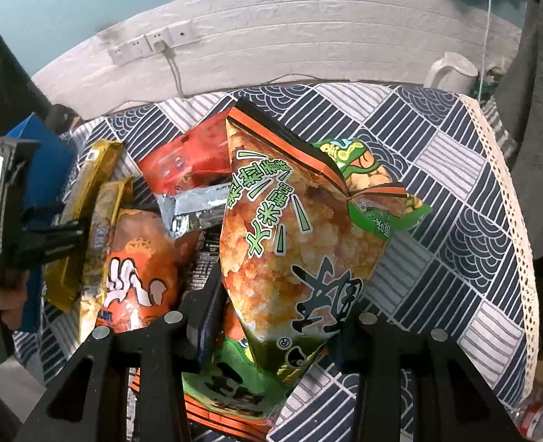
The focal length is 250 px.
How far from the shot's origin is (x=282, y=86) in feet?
0.90

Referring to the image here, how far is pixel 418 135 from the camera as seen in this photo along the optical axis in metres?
0.25

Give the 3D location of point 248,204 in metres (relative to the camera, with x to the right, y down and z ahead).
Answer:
(-0.007, -0.005, 0.080)

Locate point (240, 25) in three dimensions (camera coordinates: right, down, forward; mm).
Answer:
(-92, -579, 570)

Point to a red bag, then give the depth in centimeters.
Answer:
[192, 158], 22.1 centimeters

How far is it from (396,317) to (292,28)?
763 millimetres

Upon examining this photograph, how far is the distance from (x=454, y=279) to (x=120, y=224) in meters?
0.32

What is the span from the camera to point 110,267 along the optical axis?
15.6 centimetres

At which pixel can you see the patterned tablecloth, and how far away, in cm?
(462, 206), 20.7 cm

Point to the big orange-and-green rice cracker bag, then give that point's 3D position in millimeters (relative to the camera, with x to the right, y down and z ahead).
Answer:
[292,238], at (6, 5, 74)

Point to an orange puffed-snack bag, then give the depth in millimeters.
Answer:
(140,271), 153 millimeters

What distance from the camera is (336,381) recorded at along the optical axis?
0.17m

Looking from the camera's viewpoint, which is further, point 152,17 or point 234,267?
point 152,17

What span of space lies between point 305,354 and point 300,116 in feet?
0.83

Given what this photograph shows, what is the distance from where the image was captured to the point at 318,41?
2.006ft

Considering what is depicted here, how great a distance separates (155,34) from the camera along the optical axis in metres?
0.56

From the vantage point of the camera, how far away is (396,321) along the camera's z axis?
7.33 inches

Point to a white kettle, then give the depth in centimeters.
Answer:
[454,69], 46.1 centimeters

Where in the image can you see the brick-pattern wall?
(320, 29)

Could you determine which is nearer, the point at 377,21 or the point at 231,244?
the point at 231,244

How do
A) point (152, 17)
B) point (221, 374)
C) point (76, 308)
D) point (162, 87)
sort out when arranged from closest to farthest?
point (221, 374), point (76, 308), point (152, 17), point (162, 87)

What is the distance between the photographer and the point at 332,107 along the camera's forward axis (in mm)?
265

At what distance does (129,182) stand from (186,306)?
0.22 metres
